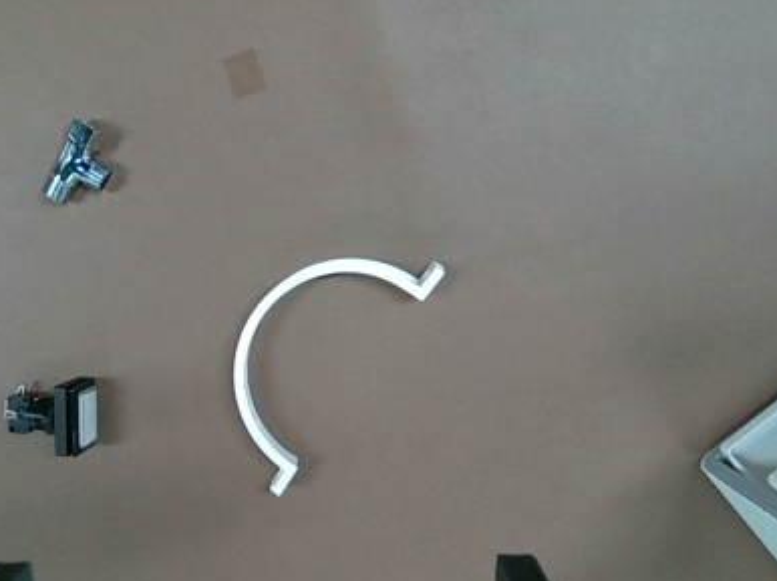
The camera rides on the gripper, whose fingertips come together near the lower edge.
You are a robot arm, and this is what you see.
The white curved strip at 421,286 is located 15.1 inches from the end effector's fingertips.
